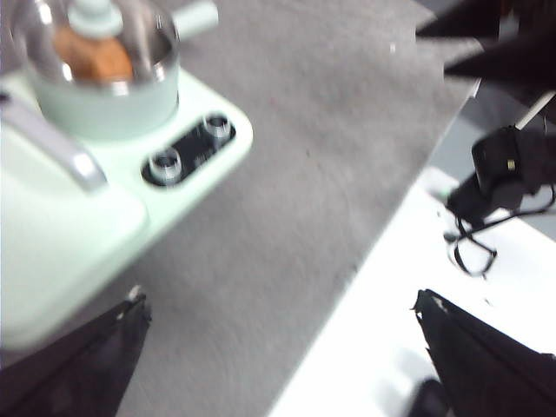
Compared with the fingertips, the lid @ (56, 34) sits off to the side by 0.227 meters left.
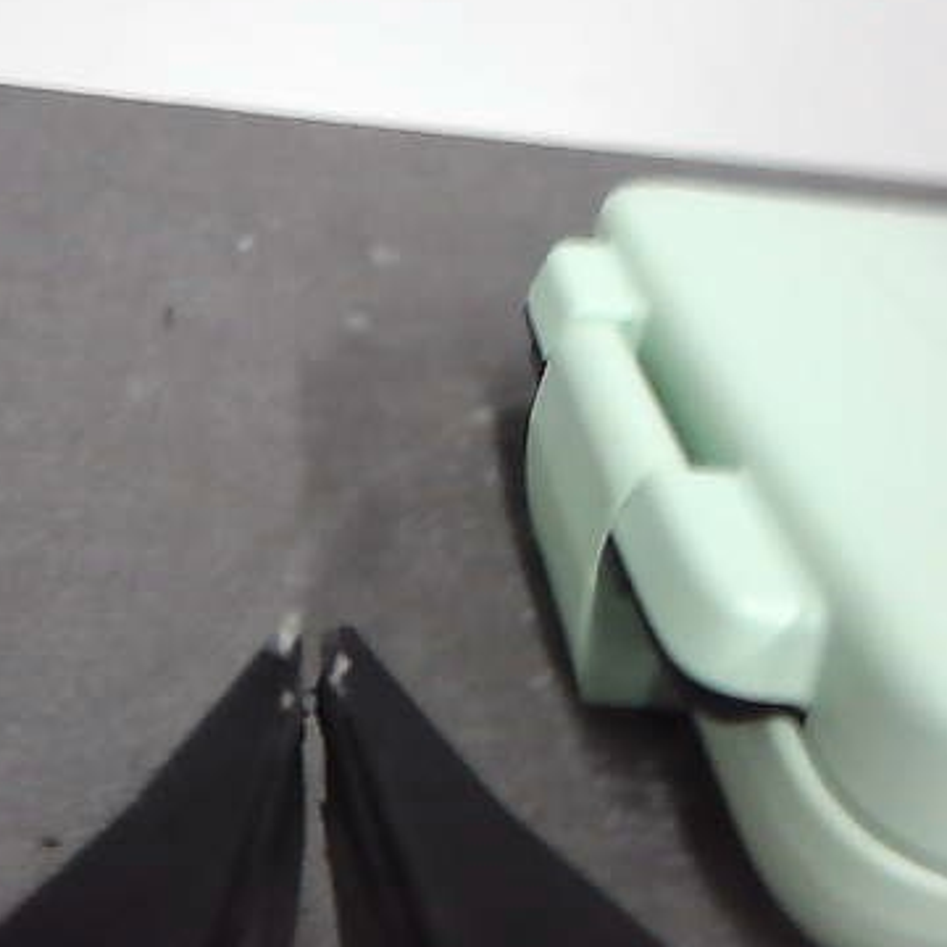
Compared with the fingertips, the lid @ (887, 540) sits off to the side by 0.114 meters right.
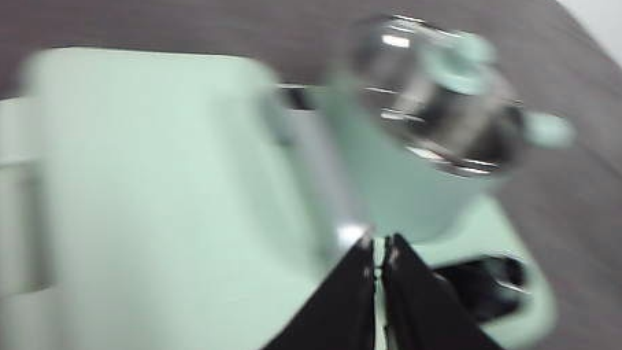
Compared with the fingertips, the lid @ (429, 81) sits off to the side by 0.034 meters right.
